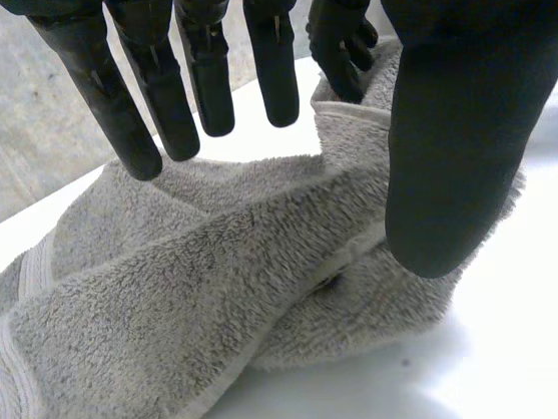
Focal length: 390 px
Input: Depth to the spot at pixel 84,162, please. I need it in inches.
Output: 27.6 inches
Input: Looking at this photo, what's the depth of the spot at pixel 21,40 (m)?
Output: 0.614 metres
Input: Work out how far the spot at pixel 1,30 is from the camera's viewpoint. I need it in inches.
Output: 23.5 inches
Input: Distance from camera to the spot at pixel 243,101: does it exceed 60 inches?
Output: nope
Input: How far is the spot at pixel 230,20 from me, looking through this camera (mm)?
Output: 862 millimetres
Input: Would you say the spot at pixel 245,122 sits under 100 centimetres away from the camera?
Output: yep
